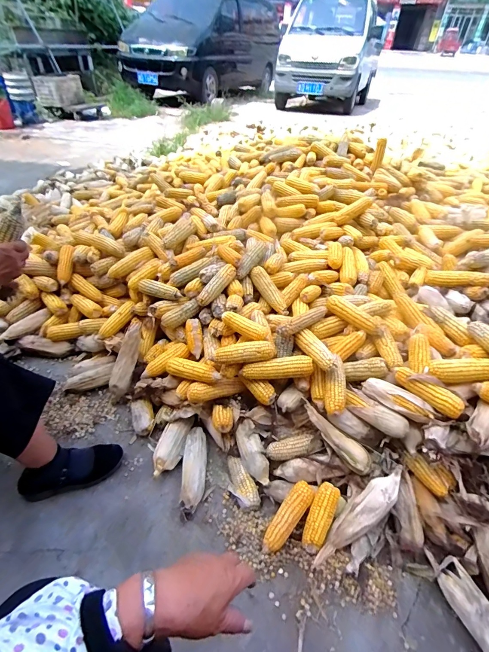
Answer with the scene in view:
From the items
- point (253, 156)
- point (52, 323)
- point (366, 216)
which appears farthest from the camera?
point (253, 156)

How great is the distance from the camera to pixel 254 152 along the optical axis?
6.259ft

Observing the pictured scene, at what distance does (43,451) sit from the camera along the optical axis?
0.721 meters

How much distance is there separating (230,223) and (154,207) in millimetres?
447

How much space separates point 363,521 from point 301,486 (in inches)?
5.65

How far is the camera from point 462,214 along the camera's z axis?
139.6 cm

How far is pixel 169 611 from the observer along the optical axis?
0.305m

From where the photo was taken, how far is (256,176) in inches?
63.18

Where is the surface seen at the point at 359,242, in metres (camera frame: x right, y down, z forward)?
(0.446, -0.324, 1.254)

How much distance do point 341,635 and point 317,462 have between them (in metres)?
0.316

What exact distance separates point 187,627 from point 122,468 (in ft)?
2.020

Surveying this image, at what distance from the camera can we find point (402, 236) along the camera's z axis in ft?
4.175

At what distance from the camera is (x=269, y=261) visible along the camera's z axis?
109.1 cm

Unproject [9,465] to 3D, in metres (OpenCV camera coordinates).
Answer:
(-0.617, 0.366, 0.850)

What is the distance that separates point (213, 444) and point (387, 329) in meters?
0.580

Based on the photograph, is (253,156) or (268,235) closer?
(268,235)

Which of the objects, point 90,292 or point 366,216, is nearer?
point 90,292

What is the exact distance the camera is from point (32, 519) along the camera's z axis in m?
0.778

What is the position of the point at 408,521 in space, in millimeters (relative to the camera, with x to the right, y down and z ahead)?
(367, 437, 723)

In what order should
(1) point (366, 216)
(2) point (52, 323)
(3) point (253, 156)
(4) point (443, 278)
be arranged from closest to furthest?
(4) point (443, 278), (2) point (52, 323), (1) point (366, 216), (3) point (253, 156)

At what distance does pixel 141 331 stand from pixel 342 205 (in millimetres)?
976

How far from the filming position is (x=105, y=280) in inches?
46.23

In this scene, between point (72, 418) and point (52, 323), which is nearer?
point (72, 418)
